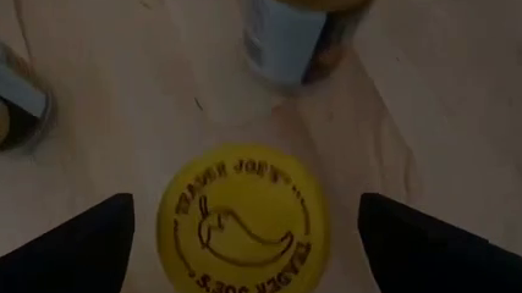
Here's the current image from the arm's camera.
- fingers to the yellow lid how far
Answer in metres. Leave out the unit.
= 0.007
